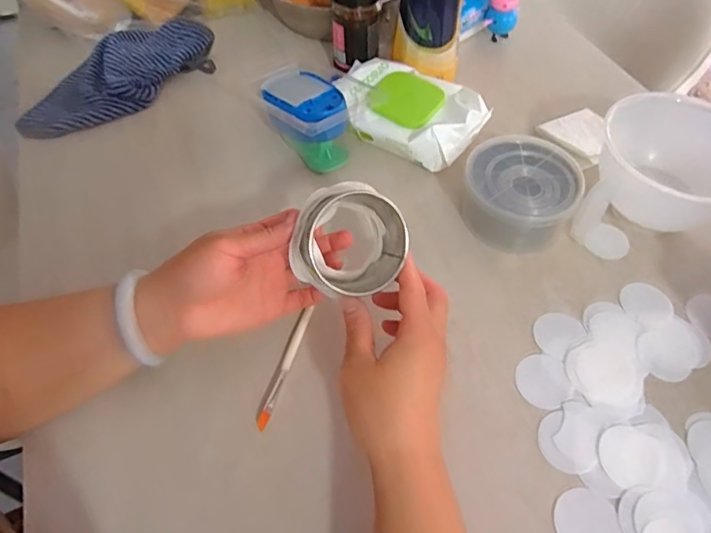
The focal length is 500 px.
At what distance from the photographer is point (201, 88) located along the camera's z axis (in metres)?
0.656

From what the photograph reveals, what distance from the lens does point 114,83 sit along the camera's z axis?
0.646 m

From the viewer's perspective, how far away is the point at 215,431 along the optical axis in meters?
0.413

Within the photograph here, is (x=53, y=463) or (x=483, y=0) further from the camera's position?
(x=483, y=0)

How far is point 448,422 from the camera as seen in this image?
407mm

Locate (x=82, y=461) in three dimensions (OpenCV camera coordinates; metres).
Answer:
(-0.203, 0.146, 0.392)

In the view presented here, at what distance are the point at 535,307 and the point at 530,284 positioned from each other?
1.08 inches

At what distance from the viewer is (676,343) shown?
1.445 feet

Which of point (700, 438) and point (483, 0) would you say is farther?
point (483, 0)

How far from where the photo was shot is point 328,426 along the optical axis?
410 millimetres

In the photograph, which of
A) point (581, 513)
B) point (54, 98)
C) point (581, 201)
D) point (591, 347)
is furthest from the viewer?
point (54, 98)

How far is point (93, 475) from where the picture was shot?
389 mm

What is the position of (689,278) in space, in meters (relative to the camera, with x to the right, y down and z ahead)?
(0.336, 0.012, 0.484)

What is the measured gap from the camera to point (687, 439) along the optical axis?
39.1 cm

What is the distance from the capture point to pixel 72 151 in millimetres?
609

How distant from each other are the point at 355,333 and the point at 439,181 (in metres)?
0.273

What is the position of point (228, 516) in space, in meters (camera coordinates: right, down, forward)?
(-0.093, 0.185, 0.381)

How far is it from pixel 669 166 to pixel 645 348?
212 mm

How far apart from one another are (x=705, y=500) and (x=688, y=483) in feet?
0.049

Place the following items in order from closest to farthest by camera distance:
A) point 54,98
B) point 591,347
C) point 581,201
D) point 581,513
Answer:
point 581,513, point 591,347, point 581,201, point 54,98

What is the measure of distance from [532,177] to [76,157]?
20.16 inches

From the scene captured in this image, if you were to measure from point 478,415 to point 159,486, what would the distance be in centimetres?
25.4

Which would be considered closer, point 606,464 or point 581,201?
point 606,464
